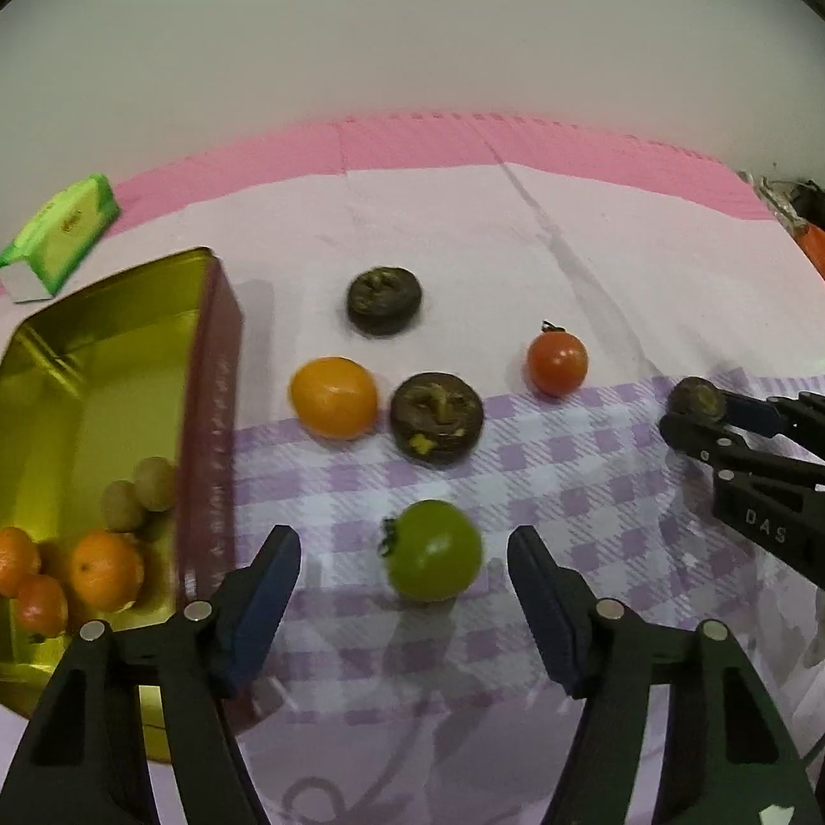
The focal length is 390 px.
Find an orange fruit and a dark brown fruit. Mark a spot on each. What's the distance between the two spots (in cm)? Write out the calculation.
Orange fruit: at (333, 397), depth ≈ 15.7 cm
Dark brown fruit: at (436, 417), depth ≈ 15.8 cm
Gap in the image plane ≈ 4.3 cm
Depth gap = 15.8 - 15.7 = 0.1 cm
Total distance = √(gap in the image plane² + depth gap²) = √(4.3² + 0.1²) = 4.3 cm
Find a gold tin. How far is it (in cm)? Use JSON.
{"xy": [84, 394], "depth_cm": 19.2}
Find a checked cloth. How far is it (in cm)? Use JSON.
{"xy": [598, 457], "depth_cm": 17.5}
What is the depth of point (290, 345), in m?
0.204
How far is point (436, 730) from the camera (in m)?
0.123
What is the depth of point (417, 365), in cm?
19.8
